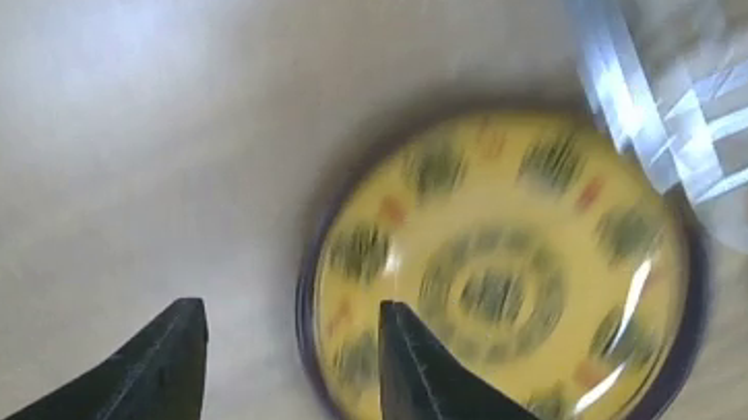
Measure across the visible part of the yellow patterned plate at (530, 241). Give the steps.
Real size ≈ 15.5 cm
Opposite edges: (302, 276), (703, 280)
Apparent size = √((703 - 302)² + (280 - 276)²) = 401 px
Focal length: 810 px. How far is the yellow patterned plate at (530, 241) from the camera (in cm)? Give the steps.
Depth = focal length × real size / apparent size = 810 × 15.5 / 401 = 31.3 cm
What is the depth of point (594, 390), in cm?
31.5
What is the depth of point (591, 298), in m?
0.309
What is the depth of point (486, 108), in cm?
29.2
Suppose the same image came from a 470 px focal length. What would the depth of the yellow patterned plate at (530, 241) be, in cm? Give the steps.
Depth = focal length × real size / apparent size = 470 × 15.5 / 401 = 18.2 cm
